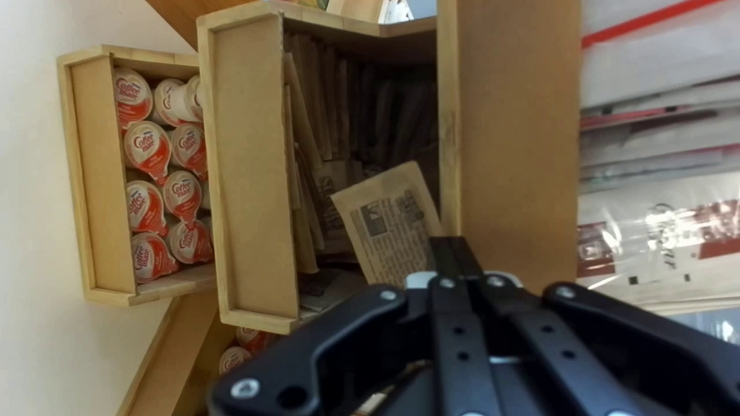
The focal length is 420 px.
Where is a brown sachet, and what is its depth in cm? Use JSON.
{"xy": [384, 213], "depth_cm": 18.6}
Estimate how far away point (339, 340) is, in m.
0.100
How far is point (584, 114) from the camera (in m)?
0.160
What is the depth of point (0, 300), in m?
0.255
